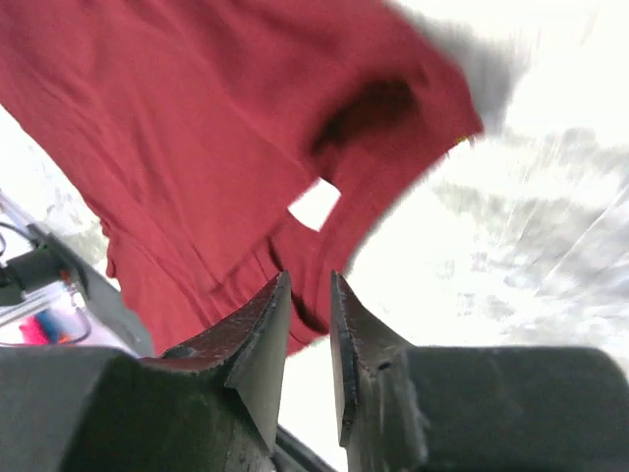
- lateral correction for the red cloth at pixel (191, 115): 3.1 inches left
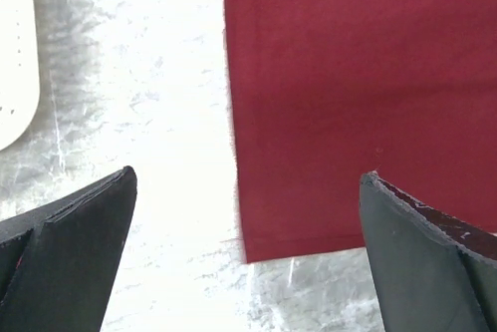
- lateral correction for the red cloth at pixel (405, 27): 4.8 inches right
